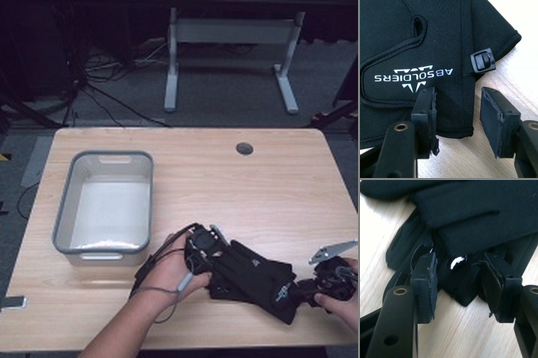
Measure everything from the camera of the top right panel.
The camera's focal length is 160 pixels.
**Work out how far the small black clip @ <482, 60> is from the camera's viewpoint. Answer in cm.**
approx. 9.0 cm

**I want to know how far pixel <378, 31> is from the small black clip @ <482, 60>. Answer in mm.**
approx. 66 mm

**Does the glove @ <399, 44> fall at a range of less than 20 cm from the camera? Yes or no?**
yes

